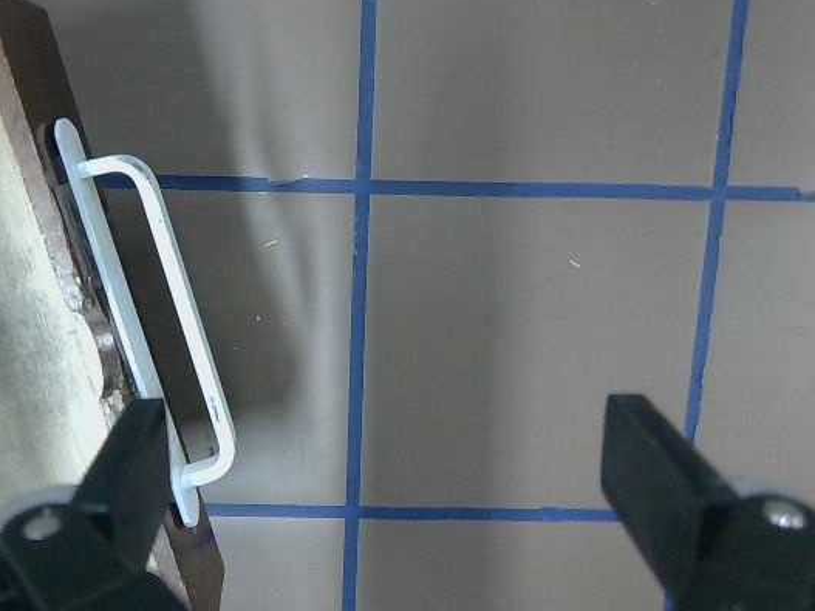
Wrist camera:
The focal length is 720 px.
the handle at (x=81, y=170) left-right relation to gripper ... left
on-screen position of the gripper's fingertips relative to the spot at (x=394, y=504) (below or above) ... above
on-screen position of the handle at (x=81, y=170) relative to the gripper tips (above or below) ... above
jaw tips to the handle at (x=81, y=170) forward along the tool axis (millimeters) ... 168
